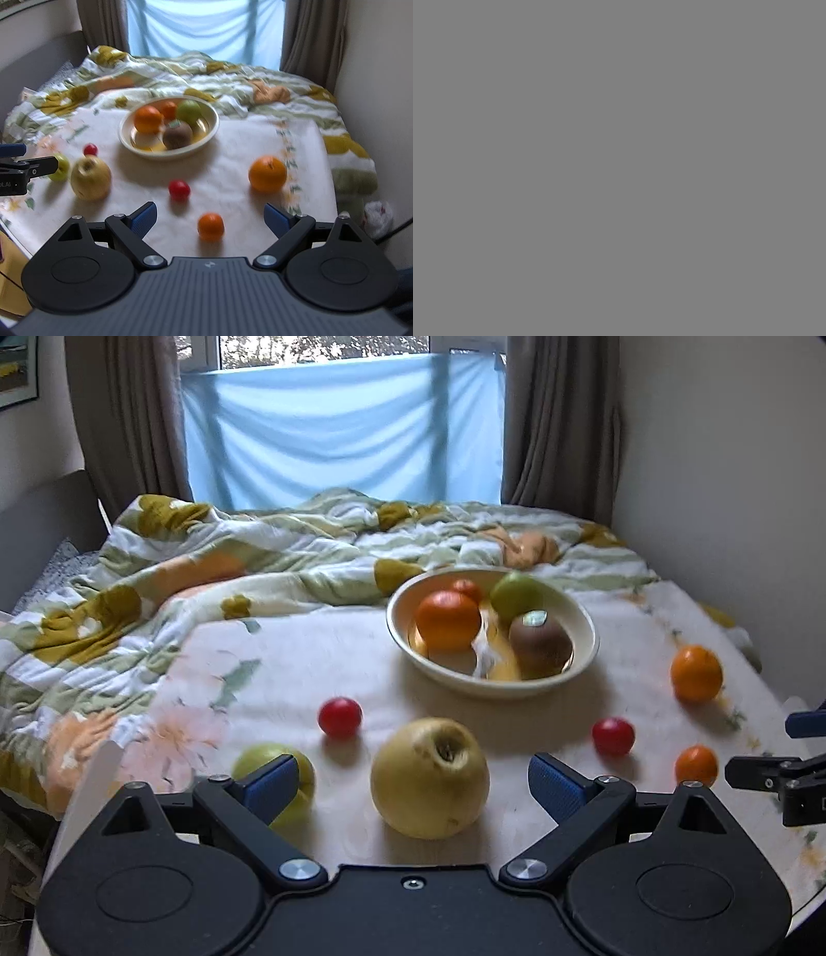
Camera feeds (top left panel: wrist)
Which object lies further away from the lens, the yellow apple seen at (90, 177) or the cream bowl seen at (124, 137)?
The cream bowl
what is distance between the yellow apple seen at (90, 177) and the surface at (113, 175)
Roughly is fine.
6 cm
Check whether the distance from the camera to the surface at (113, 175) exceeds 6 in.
Yes
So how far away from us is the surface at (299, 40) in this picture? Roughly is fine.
100 cm
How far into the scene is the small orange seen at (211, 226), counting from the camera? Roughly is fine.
21 cm
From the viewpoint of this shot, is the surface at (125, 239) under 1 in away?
No
